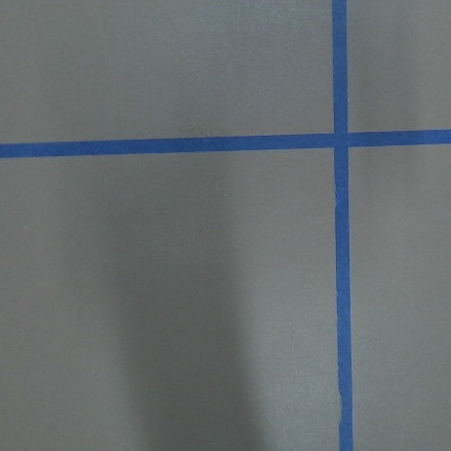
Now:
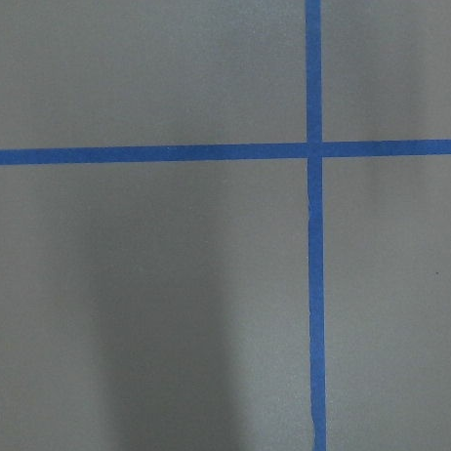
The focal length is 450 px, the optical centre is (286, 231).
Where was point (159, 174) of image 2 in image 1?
[196, 163]
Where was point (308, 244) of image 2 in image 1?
[335, 228]
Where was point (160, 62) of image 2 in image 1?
[197, 60]
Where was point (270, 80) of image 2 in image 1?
[299, 75]
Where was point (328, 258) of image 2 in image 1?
[354, 241]
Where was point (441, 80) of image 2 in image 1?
out of view
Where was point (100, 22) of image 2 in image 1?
[140, 23]
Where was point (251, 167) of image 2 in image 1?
[281, 156]
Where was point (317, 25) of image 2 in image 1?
[343, 23]
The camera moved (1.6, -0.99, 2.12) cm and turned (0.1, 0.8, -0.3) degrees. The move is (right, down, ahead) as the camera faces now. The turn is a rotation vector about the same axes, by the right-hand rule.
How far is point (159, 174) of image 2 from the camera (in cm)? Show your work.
Same point in image 1: (196, 163)
Lens distortion: small
Without the rotation = (196, 163) rotated by (-0.1, -0.8, 0.3) degrees = (190, 163)
Disparity in x = 190 - 159 = 31 px
Pixels from centre = 190 - 286 = -96 px
Depth = (focal length · move right - pixels from centre · move ahead) / disparity = (450 · 1.6 - (-96) · 2.12) / 31 = (720 - (-203.52)) / 31 = 923.52 / 31 = 29.8 cm
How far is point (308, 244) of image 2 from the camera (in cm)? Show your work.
Same point in image 1: (335, 228)
Lens distortion: small
Without the rotation = (335, 228) rotated by (-0.1, -0.8, 0.3) degrees = (329, 229)
Disparity in x = 329 - 308 = 21 px
Pixels from centre = 329 - 286 = 43 px
Depth = (focal length · move right - pixels from centre · move ahead) / disparity = (450 · 1.6 - 43 · 2.12) / 21 = (720 - 91.16) / 21 = 628.84 / 21 = 29.9 cm
